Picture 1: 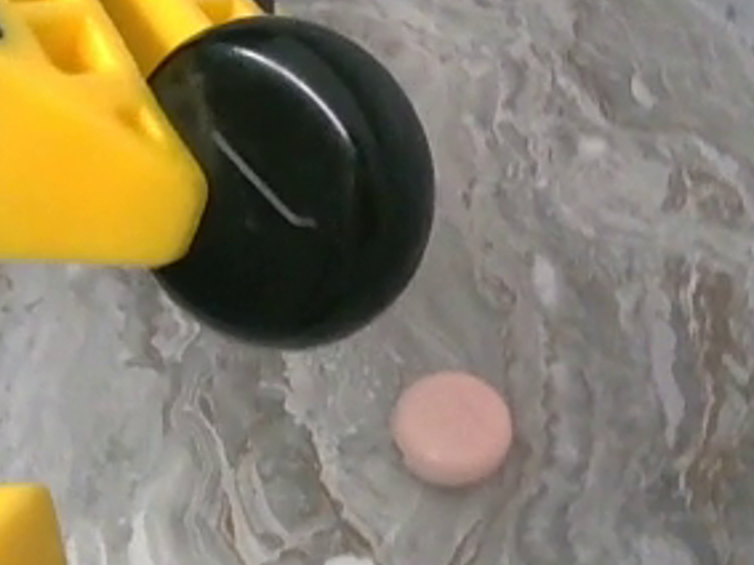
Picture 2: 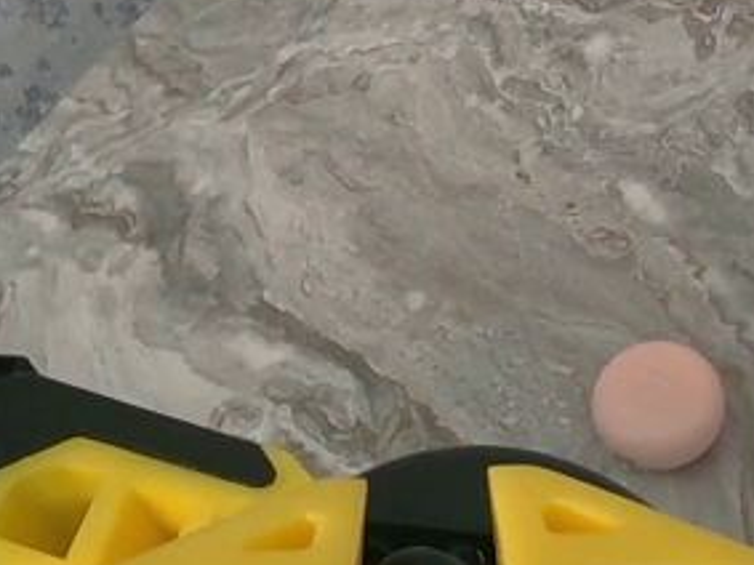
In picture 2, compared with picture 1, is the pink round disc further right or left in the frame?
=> right
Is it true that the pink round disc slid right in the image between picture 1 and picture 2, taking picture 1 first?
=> yes
